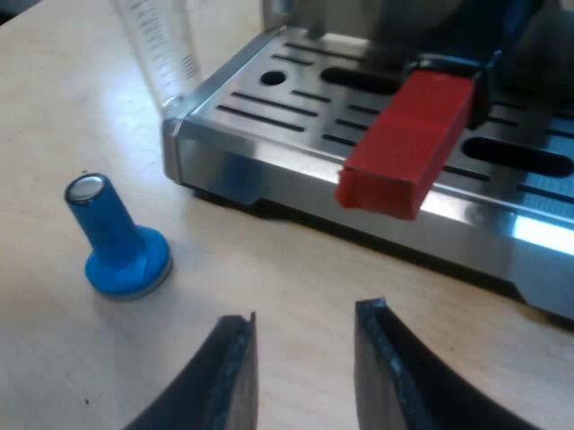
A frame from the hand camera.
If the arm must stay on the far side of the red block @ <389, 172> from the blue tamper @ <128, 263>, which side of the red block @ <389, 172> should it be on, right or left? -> Right.
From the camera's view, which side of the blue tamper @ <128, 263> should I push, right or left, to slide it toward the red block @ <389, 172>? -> Left.
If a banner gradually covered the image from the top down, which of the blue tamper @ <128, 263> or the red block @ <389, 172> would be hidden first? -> The red block.
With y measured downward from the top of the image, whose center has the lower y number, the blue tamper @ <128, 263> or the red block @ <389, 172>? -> The red block.
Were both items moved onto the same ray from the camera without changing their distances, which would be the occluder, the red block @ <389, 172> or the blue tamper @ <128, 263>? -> The red block.
